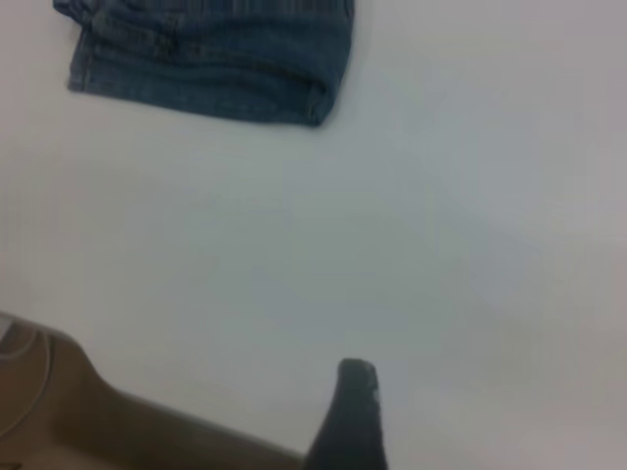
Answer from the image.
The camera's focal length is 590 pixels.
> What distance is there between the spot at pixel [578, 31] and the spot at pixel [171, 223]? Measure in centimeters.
39.0
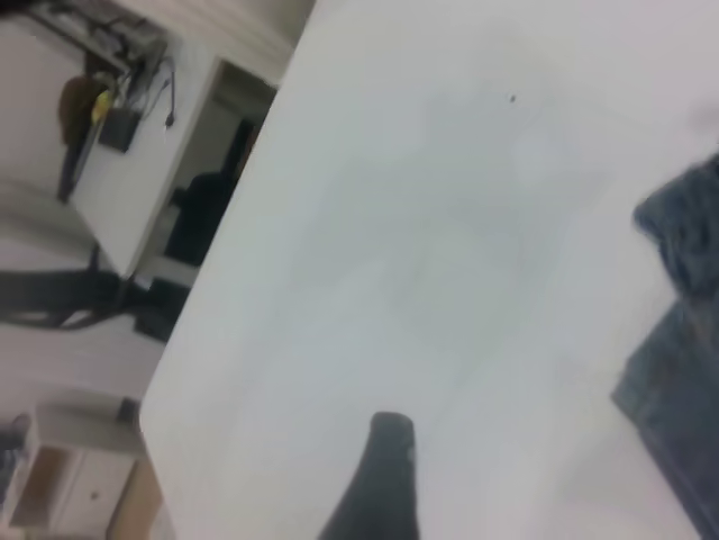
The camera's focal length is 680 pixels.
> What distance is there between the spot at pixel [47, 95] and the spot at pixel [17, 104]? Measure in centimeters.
11.2
